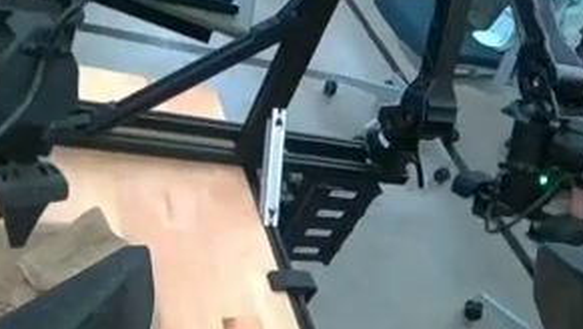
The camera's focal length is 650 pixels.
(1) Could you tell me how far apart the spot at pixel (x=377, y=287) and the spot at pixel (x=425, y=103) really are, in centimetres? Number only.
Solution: 125.6
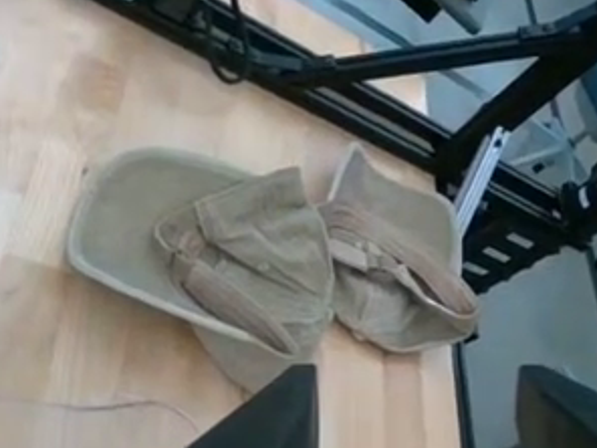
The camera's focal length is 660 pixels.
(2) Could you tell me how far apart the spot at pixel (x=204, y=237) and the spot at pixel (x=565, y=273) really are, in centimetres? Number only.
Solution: 229.0
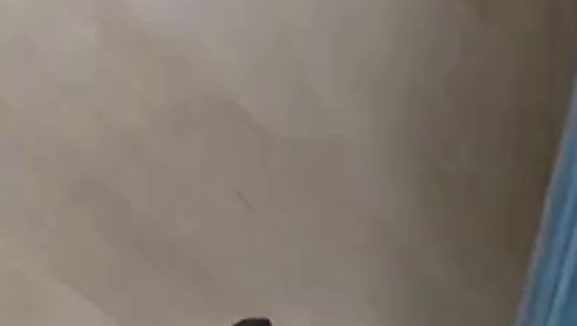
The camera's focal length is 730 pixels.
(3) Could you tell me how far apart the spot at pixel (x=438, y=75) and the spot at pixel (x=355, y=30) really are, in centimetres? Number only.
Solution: 1.9
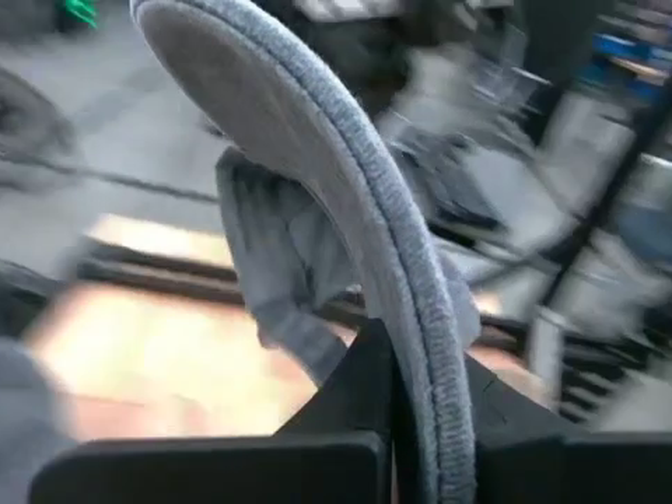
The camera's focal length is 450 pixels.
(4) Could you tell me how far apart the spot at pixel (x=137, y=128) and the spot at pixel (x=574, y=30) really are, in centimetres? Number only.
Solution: 362.3
